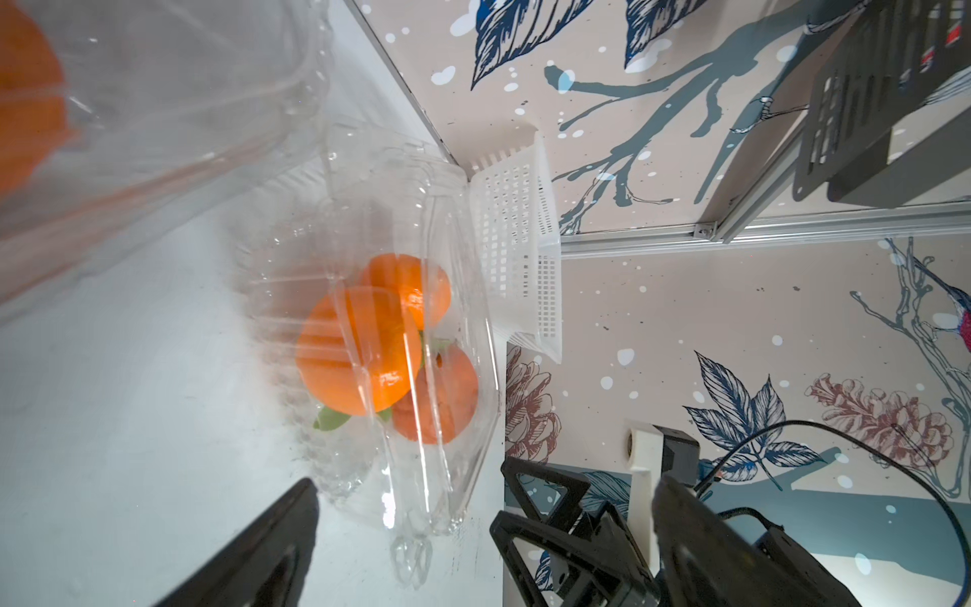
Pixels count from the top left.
forward distance from the fingertips along the gripper's pointing direction to the white perforated basket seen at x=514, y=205 (centimeters):
36.8
the white perforated basket L/R of the jaws:
right
